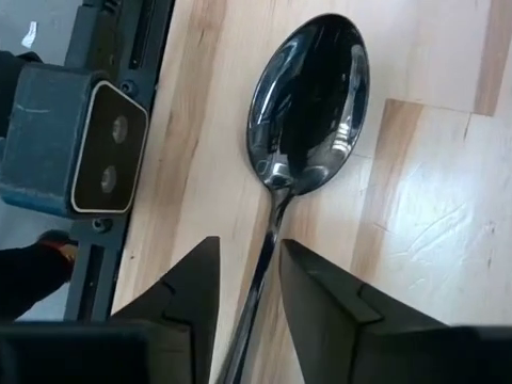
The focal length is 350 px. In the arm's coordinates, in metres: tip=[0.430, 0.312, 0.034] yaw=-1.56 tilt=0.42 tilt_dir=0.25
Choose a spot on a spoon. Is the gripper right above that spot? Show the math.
Spoon: at (309, 100)
Spot straight below the gripper: (253, 243)
Offset right in the picture ≈ 0.021 m
Offset up in the picture ≈ 0.052 m
Picture right, in the arm's axes = (cos(yaw), sin(yaw)) = (cos(-1.56), sin(-1.56)) = (0.011, -1.000)
Picture up, in the arm's axes = (-sin(yaw), cos(yaw)) = (1.000, 0.011)
Move = offset right × picture right + offset up × picture up = 0.021 × (0.011, -1.000) + 0.052 × (1.000, 0.011) = (0.052, -0.020) m
New position = tip + move = (0.430, 0.312) + (0.052, -0.020) = (0.482, 0.292) m
Length of the move = √(0.052² + (-0.020)²) = 0.056 m
Lined up (within 0.02 m)? 0.056 ≥ 0.02, so no
